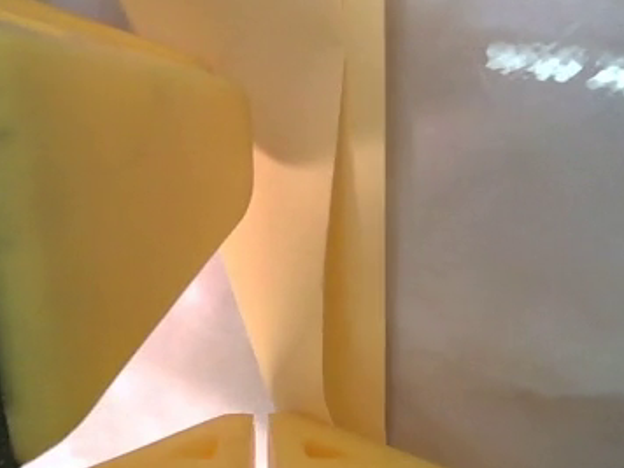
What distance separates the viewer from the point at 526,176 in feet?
0.242

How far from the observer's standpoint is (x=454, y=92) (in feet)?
0.248

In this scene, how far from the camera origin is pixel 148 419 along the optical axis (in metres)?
0.115

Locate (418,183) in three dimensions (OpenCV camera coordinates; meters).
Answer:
(0.012, -0.006, 0.080)

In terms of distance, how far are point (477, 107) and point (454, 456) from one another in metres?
0.041

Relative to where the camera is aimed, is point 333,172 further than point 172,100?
Yes

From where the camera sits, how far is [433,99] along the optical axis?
0.077 metres

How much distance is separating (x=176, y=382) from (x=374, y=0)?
0.217ft

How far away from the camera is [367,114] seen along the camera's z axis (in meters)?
0.081

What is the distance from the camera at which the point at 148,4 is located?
3.80 inches

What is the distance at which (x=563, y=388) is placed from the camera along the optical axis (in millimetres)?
76

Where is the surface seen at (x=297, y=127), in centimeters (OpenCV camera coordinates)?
(-0.2, -1.4, 8.7)

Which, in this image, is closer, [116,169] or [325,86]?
[116,169]

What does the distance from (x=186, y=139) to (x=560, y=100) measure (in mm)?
38

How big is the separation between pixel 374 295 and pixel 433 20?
0.033m

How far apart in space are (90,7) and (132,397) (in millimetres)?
64

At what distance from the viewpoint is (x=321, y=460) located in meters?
0.078

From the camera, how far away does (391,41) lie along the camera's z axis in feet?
0.257

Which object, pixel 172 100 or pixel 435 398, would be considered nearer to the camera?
pixel 172 100

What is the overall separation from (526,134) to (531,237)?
0.011 meters

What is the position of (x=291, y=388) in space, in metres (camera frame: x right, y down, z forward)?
(-0.003, 0.021, 0.097)
